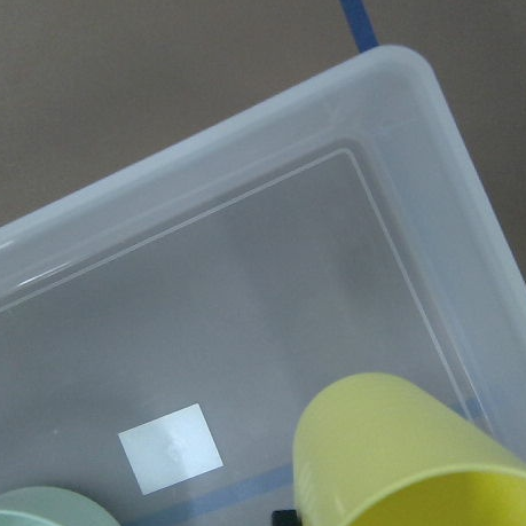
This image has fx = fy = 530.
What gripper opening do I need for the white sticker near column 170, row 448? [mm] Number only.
44
